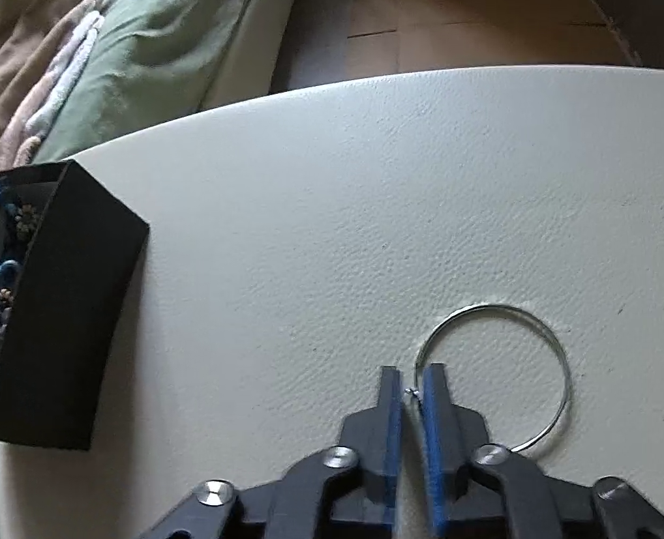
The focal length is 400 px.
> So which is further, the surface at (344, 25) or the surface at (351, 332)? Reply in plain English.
Comparing the surface at (351, 332) and the surface at (344, 25), the more distant object is the surface at (344, 25).
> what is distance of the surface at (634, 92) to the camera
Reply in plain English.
The range from the camera to the surface at (634, 92) is 13.5 centimetres.
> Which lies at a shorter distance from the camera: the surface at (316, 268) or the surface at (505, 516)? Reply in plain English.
The nearer to the camera, of the surface at (316, 268) and the surface at (505, 516), is the surface at (505, 516).
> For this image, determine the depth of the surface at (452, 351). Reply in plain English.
The estimated depth of the surface at (452, 351) from the camera is 12.3 centimetres.
